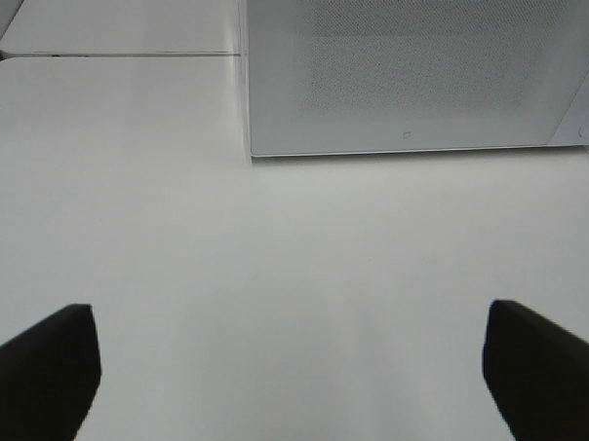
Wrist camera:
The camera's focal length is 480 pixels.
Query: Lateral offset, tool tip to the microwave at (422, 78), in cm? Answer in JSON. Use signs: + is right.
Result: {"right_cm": 13.2}
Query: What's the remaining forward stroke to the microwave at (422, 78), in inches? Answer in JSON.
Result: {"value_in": 15.4}
